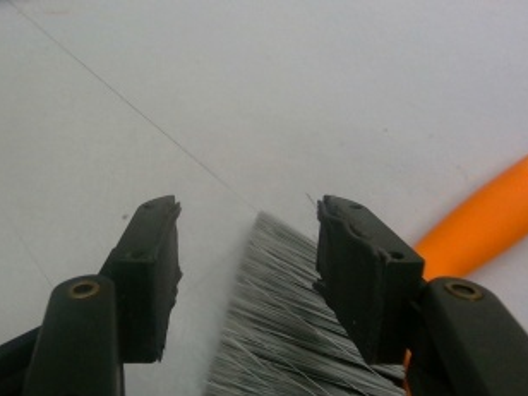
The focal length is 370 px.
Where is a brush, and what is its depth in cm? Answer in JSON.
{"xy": [287, 366], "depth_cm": 14.0}
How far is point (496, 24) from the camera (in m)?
0.235
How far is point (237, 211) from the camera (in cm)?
17.8
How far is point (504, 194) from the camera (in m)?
0.158
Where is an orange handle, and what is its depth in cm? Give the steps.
Pixel: (504, 210)
Edge pixels: (485, 187), (522, 237)
Apparent size = √((522 − 485)² + (237 − 187)²) = 62 px
Physical size ≈ 2.5 cm
Depth = focal length × physical size / apparent size = 370 × 2.5 / 62 = 14.9 cm
